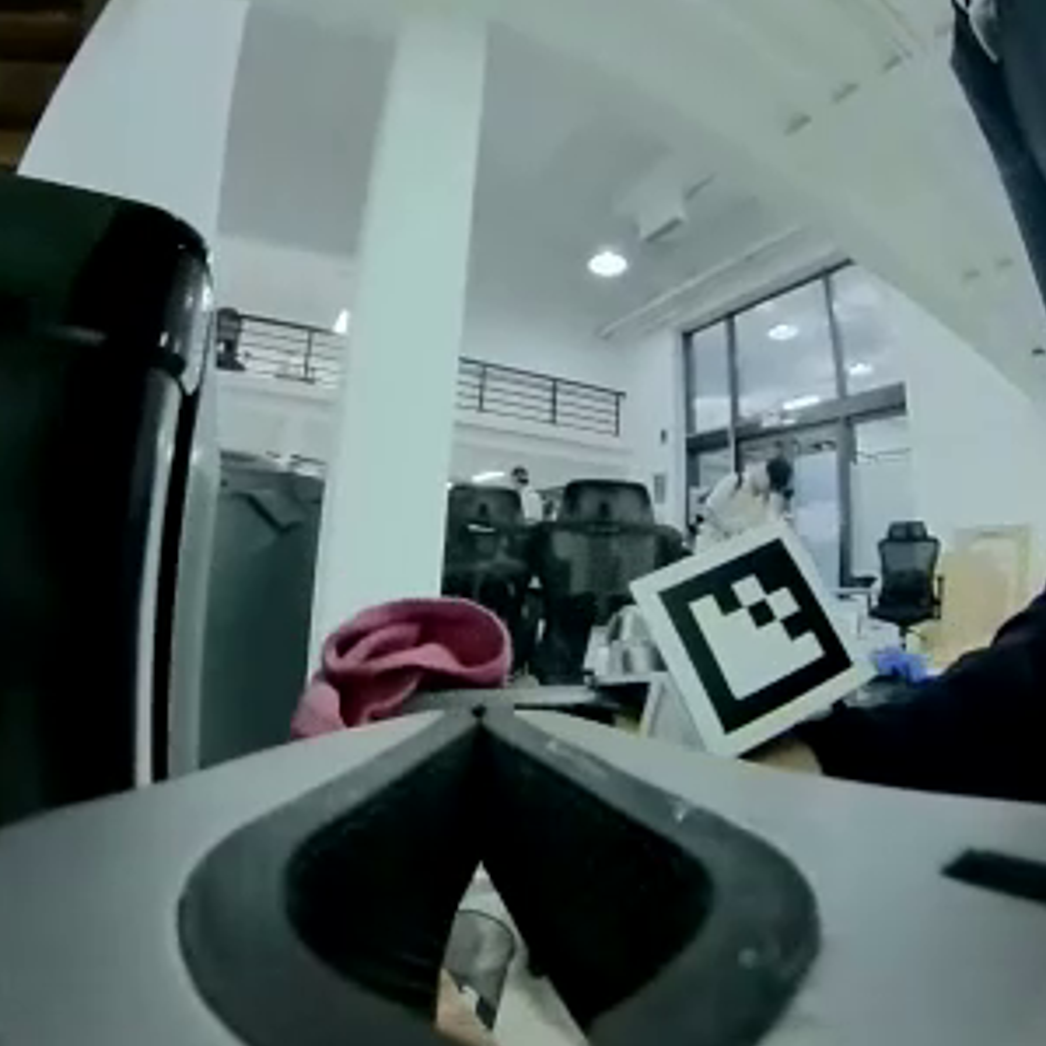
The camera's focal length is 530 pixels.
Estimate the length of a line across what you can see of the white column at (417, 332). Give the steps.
Actual size ≈ 21.9 cm
Edge pixels: (351, 326), (459, 336)
Size in the image = √((459 − 351)² + (336 − 326)²) = 108 px
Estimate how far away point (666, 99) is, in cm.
155.7
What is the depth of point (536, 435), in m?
7.58
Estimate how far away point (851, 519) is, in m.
4.81
